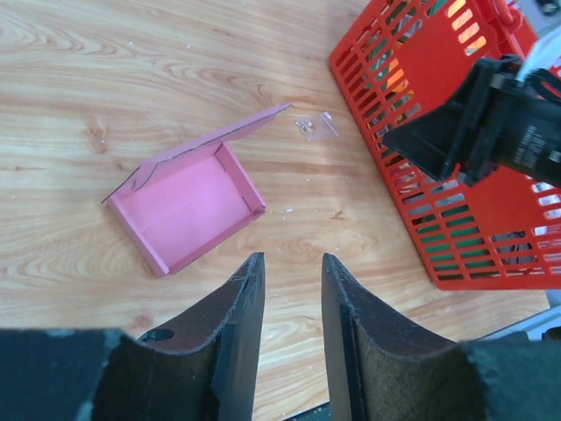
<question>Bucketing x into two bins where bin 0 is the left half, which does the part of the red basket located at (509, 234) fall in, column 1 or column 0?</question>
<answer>column 1</answer>
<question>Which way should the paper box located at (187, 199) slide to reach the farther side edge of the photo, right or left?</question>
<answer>right</answer>
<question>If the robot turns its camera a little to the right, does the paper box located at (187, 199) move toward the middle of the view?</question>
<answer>no</answer>
